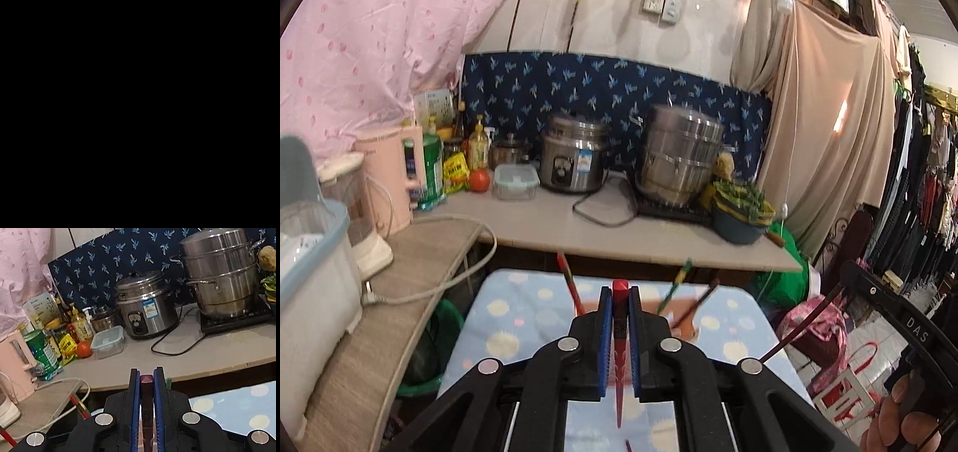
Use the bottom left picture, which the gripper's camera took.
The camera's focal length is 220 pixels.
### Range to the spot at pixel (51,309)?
1.254 m

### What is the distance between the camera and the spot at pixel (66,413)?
0.609 m

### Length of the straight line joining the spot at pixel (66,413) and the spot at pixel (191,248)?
0.674 m

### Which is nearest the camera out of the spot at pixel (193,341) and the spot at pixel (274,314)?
the spot at pixel (274,314)

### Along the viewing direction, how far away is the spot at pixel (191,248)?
0.709 m

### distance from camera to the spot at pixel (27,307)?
1.118 m

